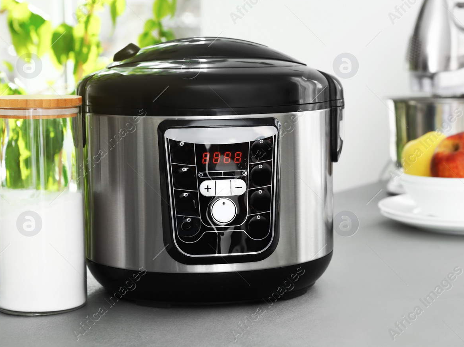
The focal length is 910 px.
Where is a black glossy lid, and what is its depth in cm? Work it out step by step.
Pixel: (207, 80)
Endpoints: (78, 86), (339, 84)
Span in the image = √((339 − 78)² + (86 − 84)²) = 261 px
Physical span ≈ 26.2 cm
Depth = focal length × physical span ÷ span in the image = 910 × 26.2 ÷ 261 = 91.3 cm
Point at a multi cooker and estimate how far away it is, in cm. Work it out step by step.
Pixel: (209, 172)
Endpoints: (182, 302), (235, 39)
Span in the image = √((235 − 182)² + (302 − 39)²) = 268 px
Physical span ≈ 26.9 cm
Depth = focal length × physical span ÷ span in the image = 910 × 26.9 ÷ 268 = 91.3 cm
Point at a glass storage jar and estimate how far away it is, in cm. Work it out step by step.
Pixel: (38, 205)
Endpoints: (35, 95), (42, 313)
Span in the image = √((42 − 35)² + (313 − 95)²) = 218 px
Physical span ≈ 21.7 cm
Depth = focal length × physical span ÷ span in the image = 910 × 21.7 ÷ 218 = 90.6 cm
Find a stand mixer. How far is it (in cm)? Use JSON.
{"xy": [460, 79], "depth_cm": 154.1}
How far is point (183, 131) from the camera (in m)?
0.89
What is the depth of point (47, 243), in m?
0.90
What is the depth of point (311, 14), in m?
1.88
